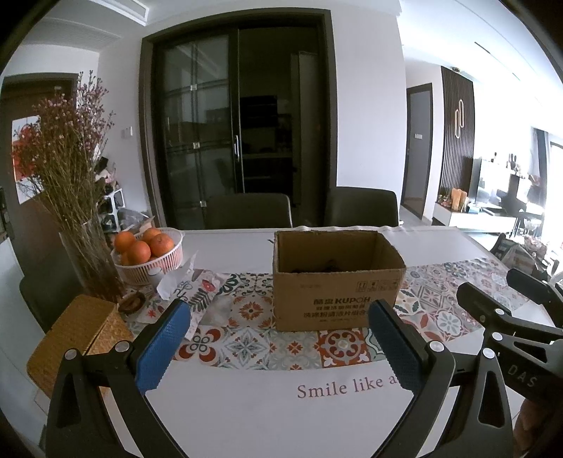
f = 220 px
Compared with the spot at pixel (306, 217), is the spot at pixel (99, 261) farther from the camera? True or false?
False.
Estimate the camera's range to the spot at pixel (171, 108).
1.40 m.
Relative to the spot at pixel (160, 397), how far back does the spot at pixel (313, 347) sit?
0.11 m.
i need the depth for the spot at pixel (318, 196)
1.86 m.
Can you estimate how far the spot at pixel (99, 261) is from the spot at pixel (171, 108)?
1.60 m.
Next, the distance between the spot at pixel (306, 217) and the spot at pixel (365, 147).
0.83 m.
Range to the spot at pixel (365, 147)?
1.44 m.
